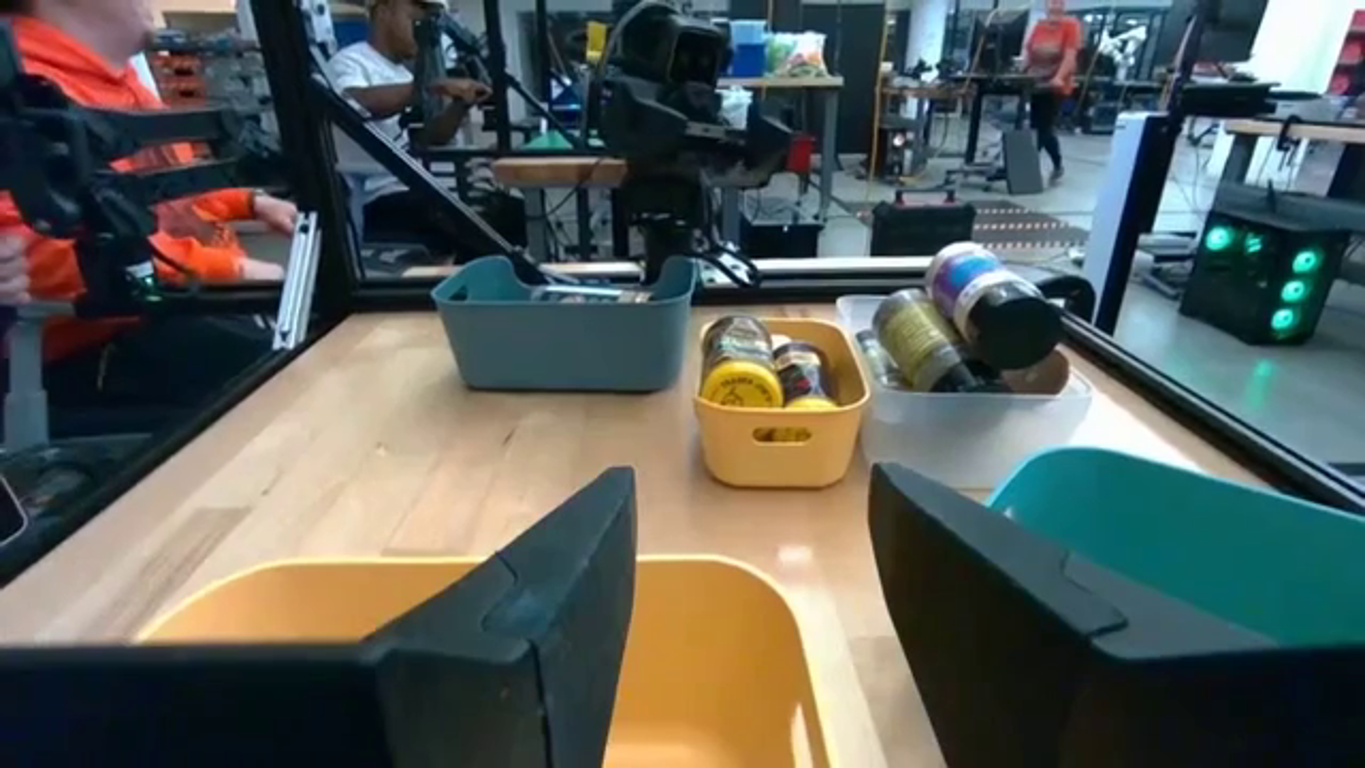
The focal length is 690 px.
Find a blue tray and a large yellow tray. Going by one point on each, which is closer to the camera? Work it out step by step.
Blue tray: at (527, 344), depth ≈ 54.2 cm
Large yellow tray: at (717, 692), depth ≈ 26.2 cm
Comparison: 26.2 < 54.2
Closer to the camera: large yellow tray
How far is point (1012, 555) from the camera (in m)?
0.073
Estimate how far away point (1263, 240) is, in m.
2.663
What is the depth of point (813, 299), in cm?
75.6
